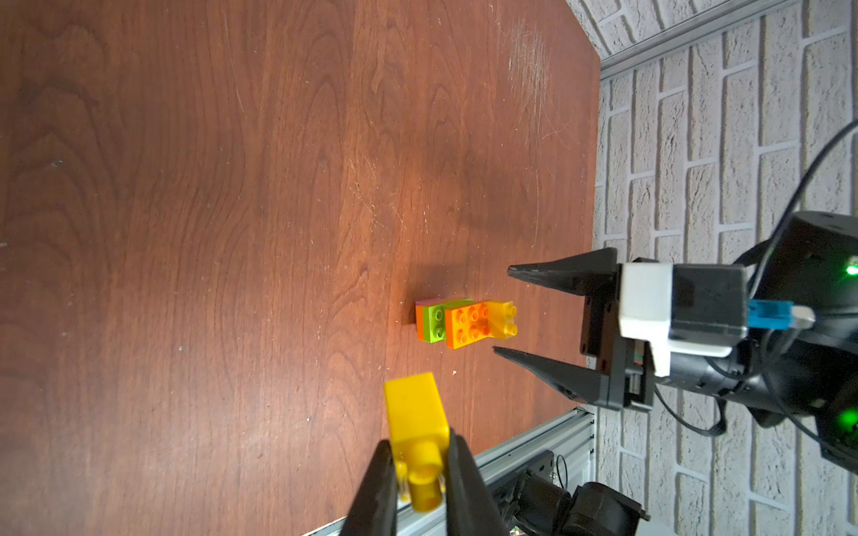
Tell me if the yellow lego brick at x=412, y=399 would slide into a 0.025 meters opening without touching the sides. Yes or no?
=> yes
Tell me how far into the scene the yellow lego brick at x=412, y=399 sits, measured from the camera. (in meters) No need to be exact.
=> 0.08 meters
